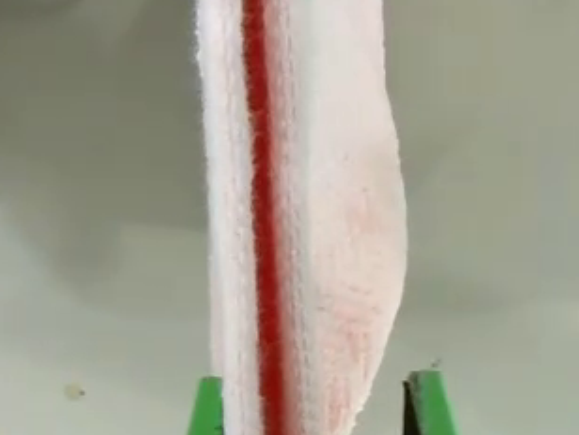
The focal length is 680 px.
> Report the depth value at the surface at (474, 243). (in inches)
19.9
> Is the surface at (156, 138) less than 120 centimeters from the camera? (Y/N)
Y
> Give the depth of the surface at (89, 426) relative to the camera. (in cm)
58.2
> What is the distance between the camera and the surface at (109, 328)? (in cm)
55.3
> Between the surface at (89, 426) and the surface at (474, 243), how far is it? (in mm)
373
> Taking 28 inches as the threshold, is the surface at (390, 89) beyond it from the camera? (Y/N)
N
